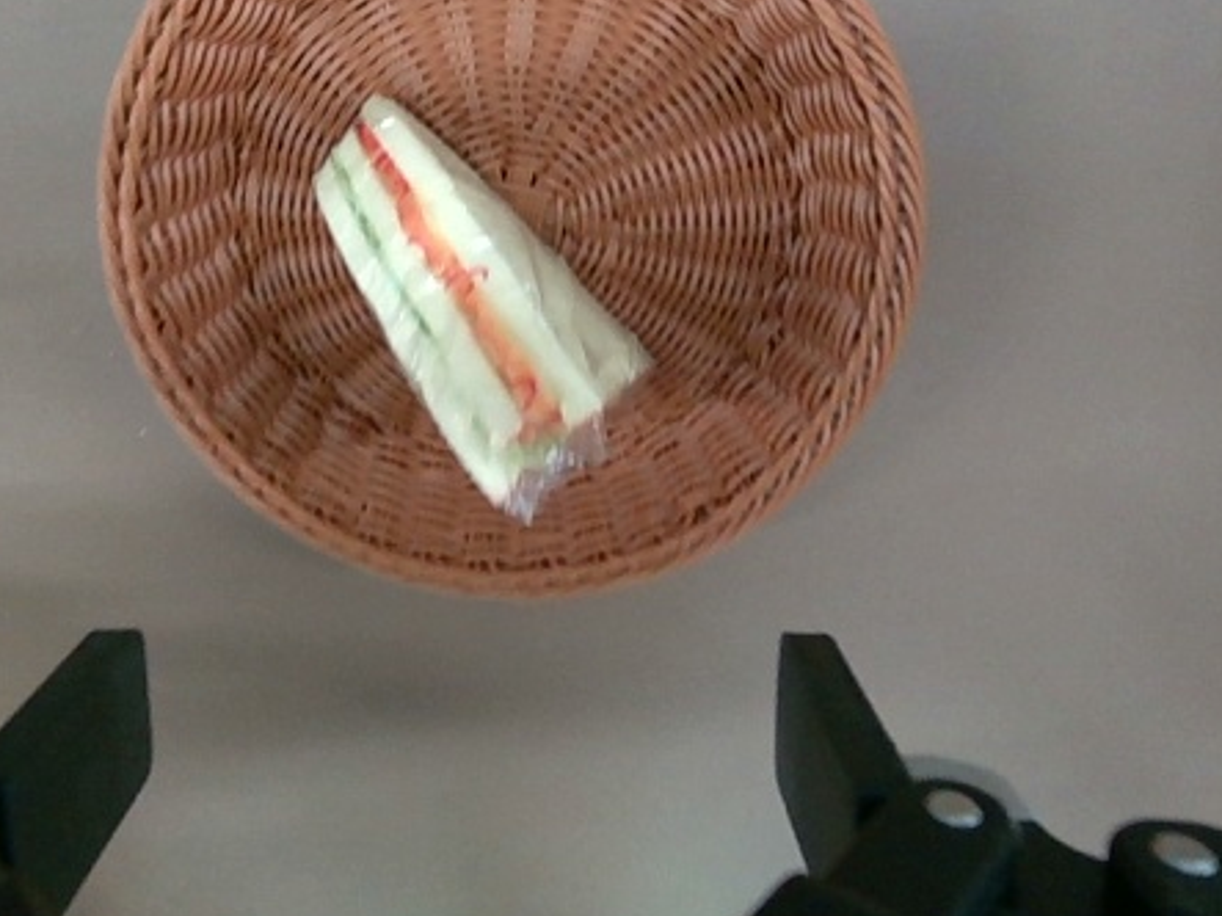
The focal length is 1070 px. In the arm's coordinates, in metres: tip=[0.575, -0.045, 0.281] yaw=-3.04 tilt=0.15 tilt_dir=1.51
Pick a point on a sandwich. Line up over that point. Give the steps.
Sandwich: pixel (475, 302)
Where the gripper would land: (523, 282)
Gap right in the image ≈ -0.016 m
Gap up in the image ≈ -0.006 m
Image right, in the arm's axes = (cos(yaw), sin(yaw)) = (cos(-3.04), sin(-3.04)) = (-0.995, -0.101)
Image up, in the arm's axes = (-sin(yaw), cos(yaw)) = (0.101, -0.995)
Move = gap right · image right + gap up · image up = -0.016 · (-0.995, -0.101) + (-0.006) · (0.101, -0.995) = (0.015, 0.008) m
Goal = tip + move = (0.575, -0.045) + (0.015, 0.008) = (0.590, -0.037) m
Distance to move = √(0.015² + 0.008²) = 0.017 m
Lined up already (within 0.02 m)? 0.017 < 0.02, so yes
